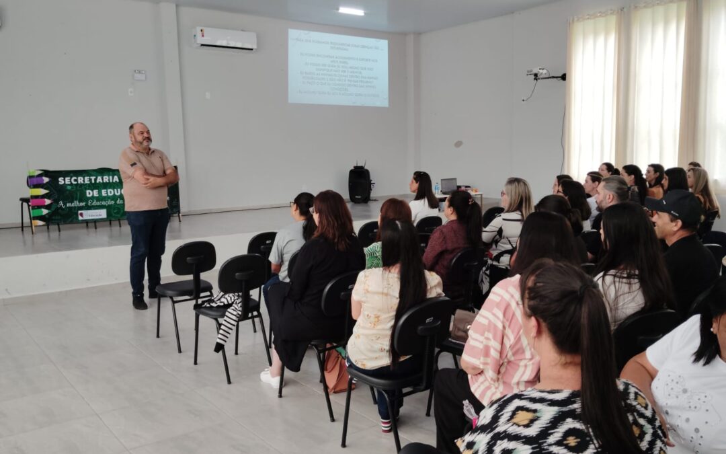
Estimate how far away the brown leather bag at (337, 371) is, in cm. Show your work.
Edges: (331, 349), (339, 392)
Real span: about 25.2 cm
Span in the image = sqrt((339 - 331)^2 + (392 - 349)^2) = 44 px
Focal length: about 560 px
Depth = focal length * real span / span in the image = 560 * 25.2 / 44 = 320.7 cm
